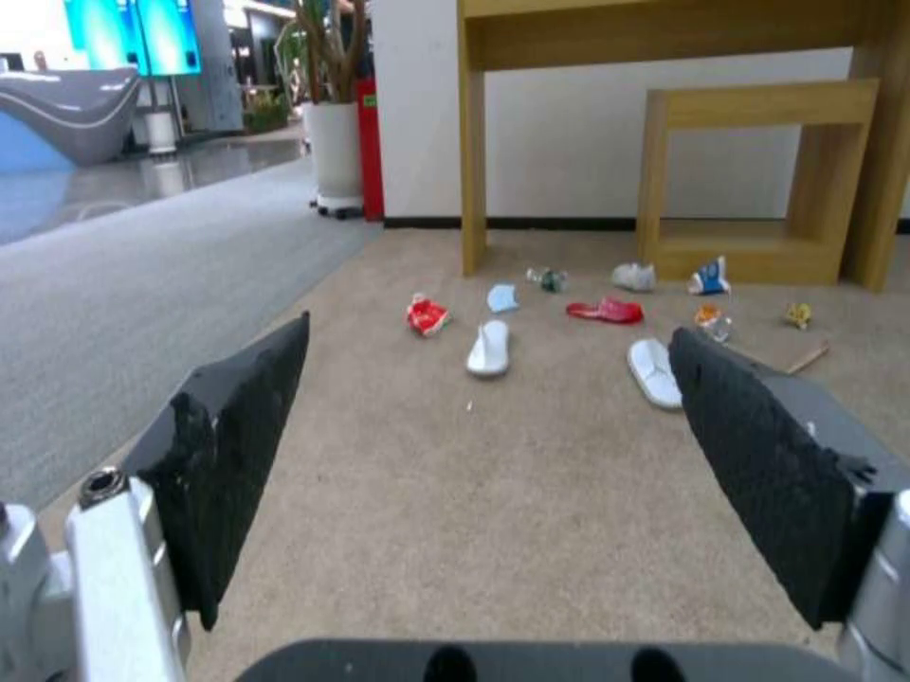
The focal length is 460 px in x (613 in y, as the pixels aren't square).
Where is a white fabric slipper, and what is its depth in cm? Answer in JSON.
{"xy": [488, 361], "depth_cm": 112.4}
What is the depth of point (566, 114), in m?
2.070
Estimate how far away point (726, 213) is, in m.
2.006
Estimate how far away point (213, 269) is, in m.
1.994
